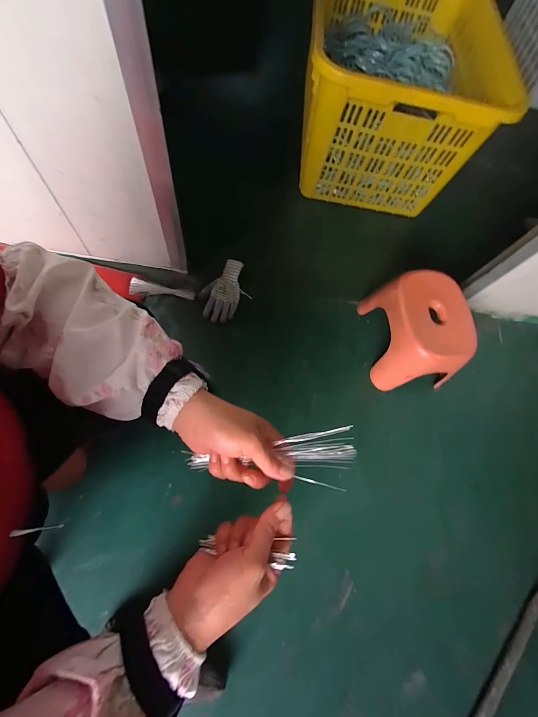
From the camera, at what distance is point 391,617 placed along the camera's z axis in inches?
26.05

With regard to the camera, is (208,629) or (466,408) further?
(466,408)

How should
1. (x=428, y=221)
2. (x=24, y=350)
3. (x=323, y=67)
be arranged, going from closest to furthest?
(x=24, y=350) → (x=323, y=67) → (x=428, y=221)

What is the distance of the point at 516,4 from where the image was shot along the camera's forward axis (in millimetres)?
1483

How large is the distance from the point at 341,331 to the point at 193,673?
832 mm

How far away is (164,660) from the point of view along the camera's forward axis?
22.6cm

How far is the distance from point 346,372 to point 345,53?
115.5cm

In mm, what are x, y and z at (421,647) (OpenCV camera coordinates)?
(339, 642, 649)

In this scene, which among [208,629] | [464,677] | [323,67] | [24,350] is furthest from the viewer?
[323,67]

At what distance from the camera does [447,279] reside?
76.3 cm

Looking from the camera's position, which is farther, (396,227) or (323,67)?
(396,227)

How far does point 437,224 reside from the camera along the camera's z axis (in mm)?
1065

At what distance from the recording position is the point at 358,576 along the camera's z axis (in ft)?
2.286

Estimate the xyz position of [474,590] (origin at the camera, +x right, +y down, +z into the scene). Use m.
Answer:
(0.476, 0.538, 0.678)

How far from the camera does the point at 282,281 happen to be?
93.7 centimetres

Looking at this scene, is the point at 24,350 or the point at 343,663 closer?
the point at 24,350

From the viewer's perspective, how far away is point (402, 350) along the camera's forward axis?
0.760 m

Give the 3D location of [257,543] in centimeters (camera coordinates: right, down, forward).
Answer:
(-1.1, 17.1, 27.2)

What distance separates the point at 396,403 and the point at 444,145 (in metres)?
0.756

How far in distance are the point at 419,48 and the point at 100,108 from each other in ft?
3.935

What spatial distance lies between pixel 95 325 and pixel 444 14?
1.735 meters

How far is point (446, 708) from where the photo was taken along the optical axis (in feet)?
2.028

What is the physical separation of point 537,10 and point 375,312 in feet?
6.123
